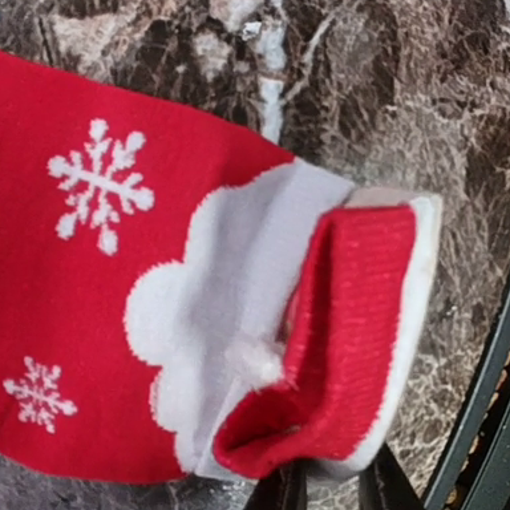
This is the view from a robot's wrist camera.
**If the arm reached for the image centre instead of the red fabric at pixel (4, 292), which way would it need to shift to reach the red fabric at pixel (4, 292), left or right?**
Left.

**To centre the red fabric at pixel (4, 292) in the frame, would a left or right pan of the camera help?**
Left.

